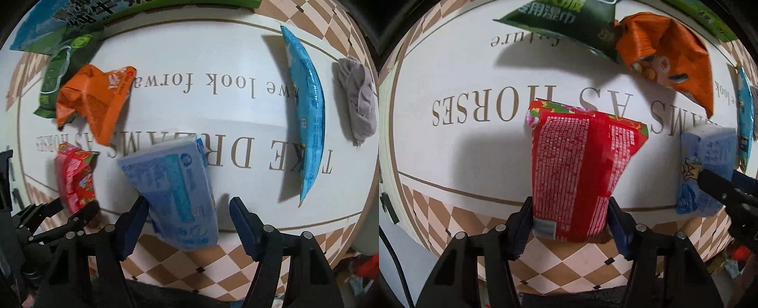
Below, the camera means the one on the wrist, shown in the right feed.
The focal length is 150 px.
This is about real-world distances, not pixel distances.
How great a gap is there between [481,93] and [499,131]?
4.1 cm

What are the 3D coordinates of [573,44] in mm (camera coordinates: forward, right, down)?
(93, 4, -97)

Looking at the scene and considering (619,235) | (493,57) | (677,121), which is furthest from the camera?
(677,121)

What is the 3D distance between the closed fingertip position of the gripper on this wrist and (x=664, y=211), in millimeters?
117

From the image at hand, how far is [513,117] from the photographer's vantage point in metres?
0.112

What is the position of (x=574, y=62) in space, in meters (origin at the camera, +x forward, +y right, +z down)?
(0.099, 0.004, -0.079)

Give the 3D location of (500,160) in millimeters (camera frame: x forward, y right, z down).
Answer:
(122, -63, -1)

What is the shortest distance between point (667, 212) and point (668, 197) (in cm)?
2.3

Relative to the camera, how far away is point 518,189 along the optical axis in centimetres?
13.0

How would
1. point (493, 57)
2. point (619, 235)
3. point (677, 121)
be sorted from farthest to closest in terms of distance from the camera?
point (677, 121), point (493, 57), point (619, 235)

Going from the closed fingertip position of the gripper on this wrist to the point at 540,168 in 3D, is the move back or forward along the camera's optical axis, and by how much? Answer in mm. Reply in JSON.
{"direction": "back", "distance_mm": 45}

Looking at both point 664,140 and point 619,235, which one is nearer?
point 619,235

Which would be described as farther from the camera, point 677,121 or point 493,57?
point 677,121

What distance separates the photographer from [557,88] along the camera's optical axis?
0.347 ft

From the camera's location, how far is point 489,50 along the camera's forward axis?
3.57 inches

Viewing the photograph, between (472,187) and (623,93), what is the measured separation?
0.573 feet

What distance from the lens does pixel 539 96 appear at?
0.107 metres

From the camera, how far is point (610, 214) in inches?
3.44

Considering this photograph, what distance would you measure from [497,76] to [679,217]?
0.263 meters

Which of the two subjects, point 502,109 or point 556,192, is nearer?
point 556,192

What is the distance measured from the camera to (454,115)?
108 millimetres

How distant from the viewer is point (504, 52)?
0.093 m

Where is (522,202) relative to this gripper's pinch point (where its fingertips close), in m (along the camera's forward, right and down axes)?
(0.004, -0.046, 0.007)

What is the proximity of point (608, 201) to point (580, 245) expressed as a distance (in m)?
0.101

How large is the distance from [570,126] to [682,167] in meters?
0.128

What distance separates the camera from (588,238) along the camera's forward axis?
0.289ft

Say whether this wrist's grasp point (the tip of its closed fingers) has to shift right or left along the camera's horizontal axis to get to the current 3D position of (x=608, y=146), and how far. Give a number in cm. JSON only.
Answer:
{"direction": "right", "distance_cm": 2.3}
